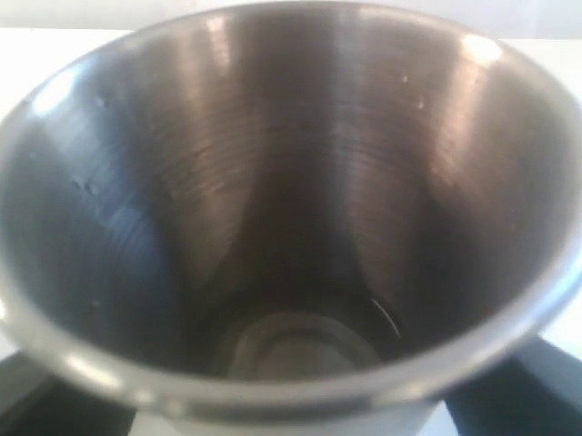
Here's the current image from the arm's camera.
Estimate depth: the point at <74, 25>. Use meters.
0.450 meters
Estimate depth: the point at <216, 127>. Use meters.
0.121 meters
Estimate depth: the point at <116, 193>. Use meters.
0.106 meters
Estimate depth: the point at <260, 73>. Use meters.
0.116 meters
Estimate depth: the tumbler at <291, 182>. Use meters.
0.137 meters
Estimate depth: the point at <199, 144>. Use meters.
0.121 meters
